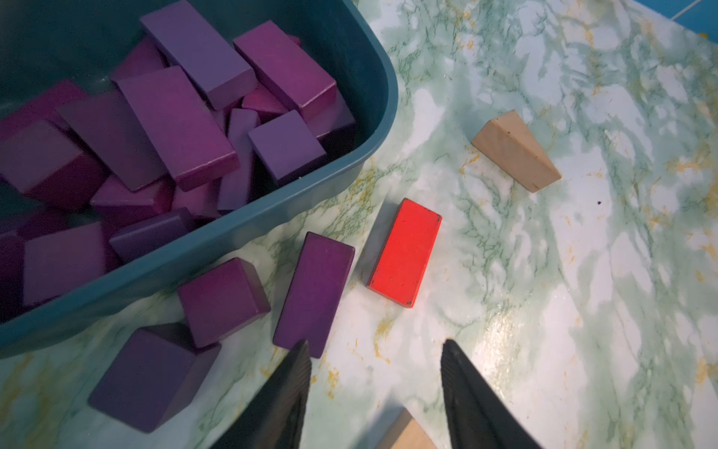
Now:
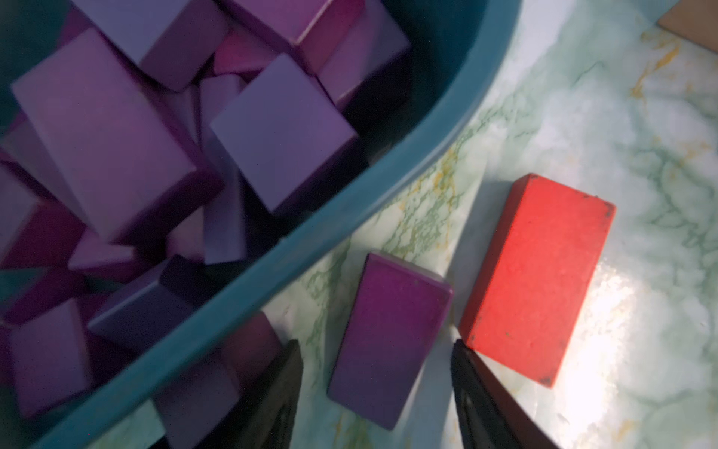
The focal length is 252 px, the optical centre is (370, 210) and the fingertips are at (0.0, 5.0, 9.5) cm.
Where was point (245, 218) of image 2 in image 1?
[250, 186]
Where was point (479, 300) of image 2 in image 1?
[377, 261]
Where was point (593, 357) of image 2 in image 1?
[434, 301]
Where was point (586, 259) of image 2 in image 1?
[429, 241]
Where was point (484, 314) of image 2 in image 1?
[379, 268]
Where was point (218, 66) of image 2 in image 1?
[245, 104]
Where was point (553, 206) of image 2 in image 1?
[415, 214]
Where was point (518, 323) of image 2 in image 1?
[396, 273]
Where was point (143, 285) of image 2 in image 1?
[165, 218]
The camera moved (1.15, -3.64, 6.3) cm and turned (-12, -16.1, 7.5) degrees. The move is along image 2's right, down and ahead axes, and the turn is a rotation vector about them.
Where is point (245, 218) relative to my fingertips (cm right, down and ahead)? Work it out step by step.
Match in image 1: (250, 186)
Lens distortion: small
With the camera's turn undone = (250, 186) rotated by (12, 16.1, -7.5) degrees = (321, 146)
Disparity in x = 321 - 245 = 76 px
Pixels from centre = 321 - 370 = -49 px
Depth = (focal length * move right - pixels from centre * move ahead) / disparity = (252 * 1.15 - (-49) * 6.3) / 76 = (289.8 - (-308.7)) / 76 = 598.5 / 76 = 7.9 cm
Right of the camera = (x - centre x) * depth / focal length = (245 - 370) * 7.9 / 252 = -3.9 cm
Down from the camera = (y - centre y) * depth / focal length = (218 - 210) * 7.9 / 252 = 0.3 cm
Offset = (right, down, depth) - fingertips = (-3.9, 0.3, 7.9) - (0.0, 5.0, 9.5) = (-3.9, -4.7, -1.6) cm
Is that point where the fingertips would close? no
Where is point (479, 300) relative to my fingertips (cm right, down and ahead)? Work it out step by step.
Match in image 1: (377, 261)
Lens distortion: small
With the camera's turn undone = (377, 261) rotated by (12, 16.1, -7.5) degrees = (453, 202)
Disparity in y = 202 - 300 = -98 px
Pixels from centre = 202 - 210 = -8 px
Depth = (focal length * move down - pixels from centre * move ahead) / disparity = (252 * (-3.64) - (-8) * 6.3) / (-98) = (-917.28 - (-50.4)) / (-98) = -866.88 / (-98) = 8.8 cm
Right of the camera ~ 3.8 cm
Down from the camera ~ 3.0 cm
Offset = (right, down, depth) - fingertips = (3.8, 3.0, 8.8) - (0.0, 5.0, 9.5) = (3.8, -2.0, -0.7) cm
Is that point where the fingertips would close? no
